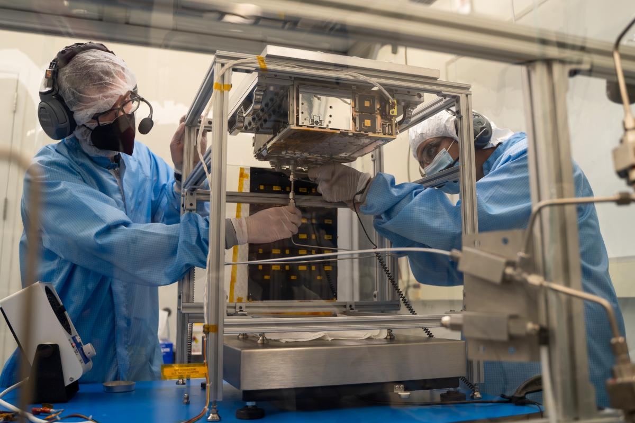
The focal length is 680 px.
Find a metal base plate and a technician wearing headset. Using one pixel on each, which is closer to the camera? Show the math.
Metal base plate: at (339, 361), depth ≈ 137.9 cm
Technician wearing headset: at (494, 212), depth ≈ 158.2 cm
Compare the depths: 137.9 < 158.2
Answer: metal base plate
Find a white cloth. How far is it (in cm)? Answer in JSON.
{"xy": [326, 336], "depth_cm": 151.5}
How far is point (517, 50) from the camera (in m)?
1.099
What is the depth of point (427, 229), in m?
1.657
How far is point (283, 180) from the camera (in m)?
1.917
